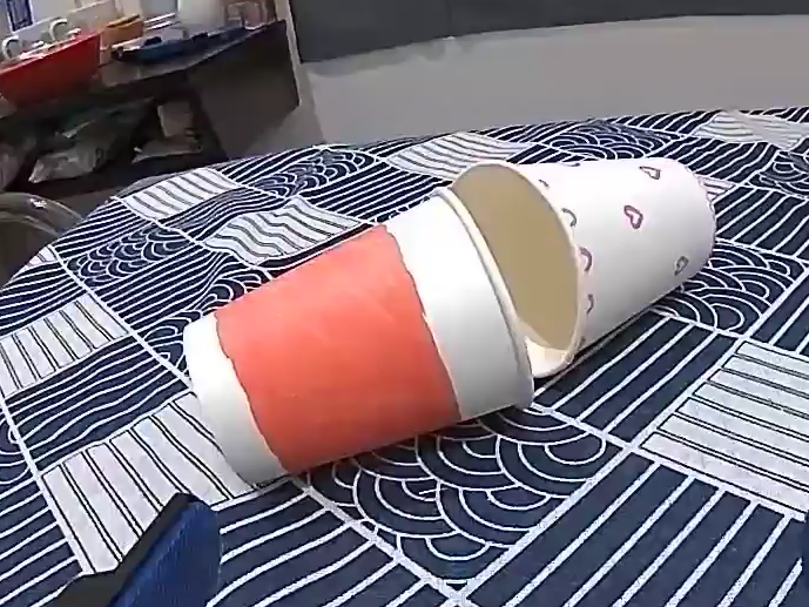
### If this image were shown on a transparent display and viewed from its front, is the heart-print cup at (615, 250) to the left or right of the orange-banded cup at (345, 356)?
Right

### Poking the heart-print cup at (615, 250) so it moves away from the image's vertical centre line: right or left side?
Left

